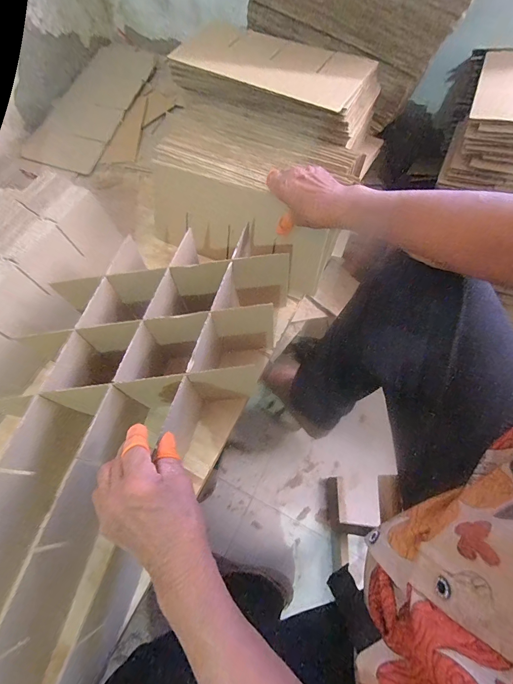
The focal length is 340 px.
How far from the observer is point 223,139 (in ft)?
1.816

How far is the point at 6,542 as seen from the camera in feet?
1.231

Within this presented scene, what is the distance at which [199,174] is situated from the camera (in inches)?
20.82

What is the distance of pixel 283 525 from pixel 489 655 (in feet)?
1.889

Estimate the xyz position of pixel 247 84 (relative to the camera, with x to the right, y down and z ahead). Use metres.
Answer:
(-0.014, -0.396, 0.518)

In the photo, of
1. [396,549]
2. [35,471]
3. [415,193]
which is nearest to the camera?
[396,549]

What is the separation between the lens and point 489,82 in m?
0.497

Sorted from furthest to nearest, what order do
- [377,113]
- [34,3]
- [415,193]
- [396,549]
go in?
[34,3] → [377,113] → [415,193] → [396,549]

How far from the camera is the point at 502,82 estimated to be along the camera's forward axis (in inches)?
19.51

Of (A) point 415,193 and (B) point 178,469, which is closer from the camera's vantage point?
(B) point 178,469

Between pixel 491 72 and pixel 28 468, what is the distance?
0.835 m

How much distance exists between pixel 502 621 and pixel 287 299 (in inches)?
17.70

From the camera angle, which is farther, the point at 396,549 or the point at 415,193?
the point at 415,193

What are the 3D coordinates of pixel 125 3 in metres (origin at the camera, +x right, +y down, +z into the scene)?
(-0.297, -0.768, 0.764)

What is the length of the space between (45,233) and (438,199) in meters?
0.505

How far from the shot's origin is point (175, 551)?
0.259 meters

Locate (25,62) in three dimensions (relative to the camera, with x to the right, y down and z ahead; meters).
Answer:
(-0.476, -0.577, 0.695)

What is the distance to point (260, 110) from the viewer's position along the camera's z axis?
558mm

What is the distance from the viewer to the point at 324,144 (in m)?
0.535

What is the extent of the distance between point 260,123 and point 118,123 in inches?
15.29

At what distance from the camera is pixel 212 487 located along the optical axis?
0.652 m

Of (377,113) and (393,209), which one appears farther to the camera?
(377,113)

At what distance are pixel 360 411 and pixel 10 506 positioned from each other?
2.256 feet
